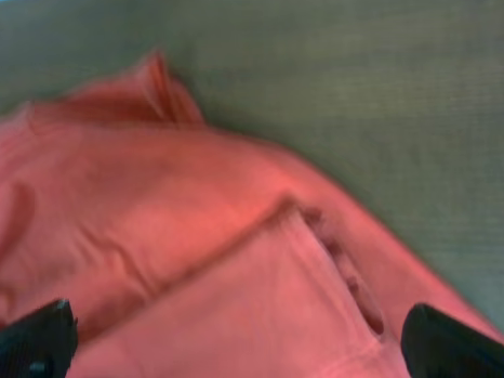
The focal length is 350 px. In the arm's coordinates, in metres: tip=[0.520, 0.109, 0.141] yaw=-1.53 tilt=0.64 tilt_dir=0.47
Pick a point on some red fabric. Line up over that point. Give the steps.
Red fabric: pixel (238, 283)
Spot straight below the gripper: (302, 275)
Offset right in the image ≈ -0.042 m
Offset up in the image ≈ -0.007 m
Image right, in the arm's axes = (cos(yaw), sin(yaw)) = (cos(-1.53), sin(-1.53)) = (0.041, -0.999)
Image up, in the arm's axes = (-sin(yaw), cos(yaw)) = (0.999, 0.041)
Move = offset right × image right + offset up × image up = -0.042 × (0.041, -0.999) + (-0.007) × (0.999, 0.041) = (-0.009, 0.042) m
Target = tip + move = (0.520, 0.109) + (-0.009, 0.042) = (0.511, 0.151) m
Distance to move = √((-0.009)² + 0.042²) = 0.043 m
Lined up before moving (within 0.02 m)? 0.043 ≥ 0.02, so no
